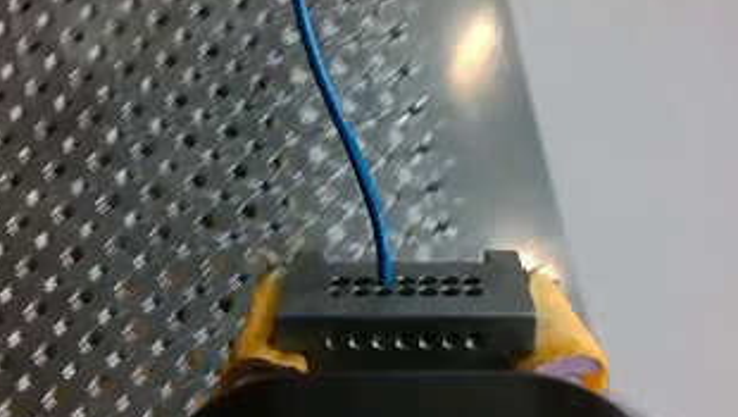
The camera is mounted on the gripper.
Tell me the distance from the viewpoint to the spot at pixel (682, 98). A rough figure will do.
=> 38 centimeters or so.
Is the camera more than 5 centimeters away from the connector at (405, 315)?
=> Yes.
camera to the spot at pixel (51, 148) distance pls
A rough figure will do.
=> Close to 34 centimeters.
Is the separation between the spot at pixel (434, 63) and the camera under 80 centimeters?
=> Yes.
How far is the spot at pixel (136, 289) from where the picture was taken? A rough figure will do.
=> About 34 centimeters.
